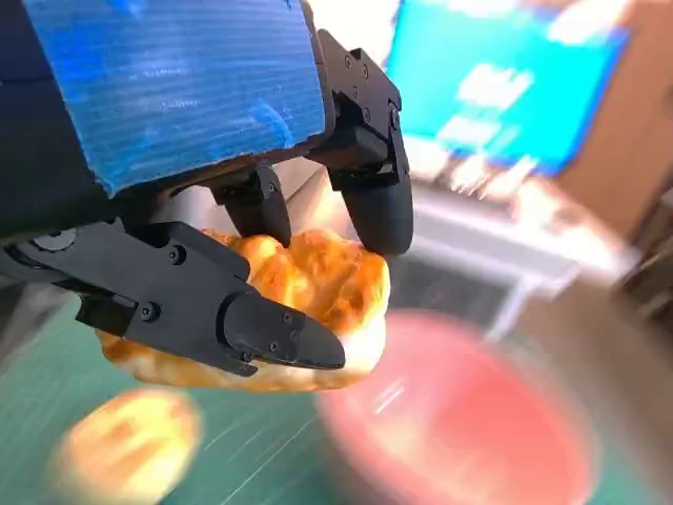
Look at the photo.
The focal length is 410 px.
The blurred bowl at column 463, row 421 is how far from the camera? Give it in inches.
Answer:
14.6 inches
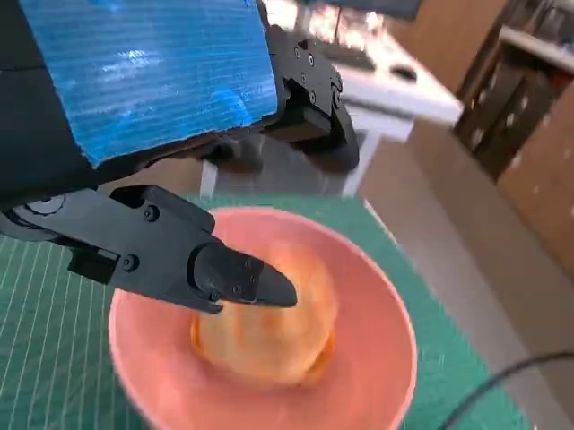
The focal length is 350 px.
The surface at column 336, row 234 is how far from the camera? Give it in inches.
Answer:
11.3 inches
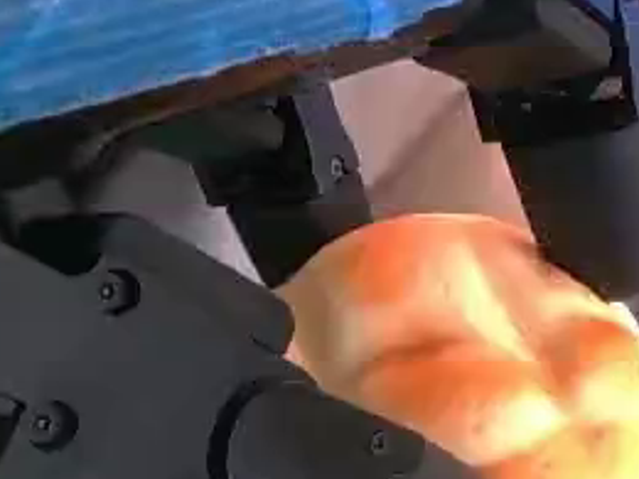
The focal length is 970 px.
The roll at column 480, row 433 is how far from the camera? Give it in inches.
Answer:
5.5 inches
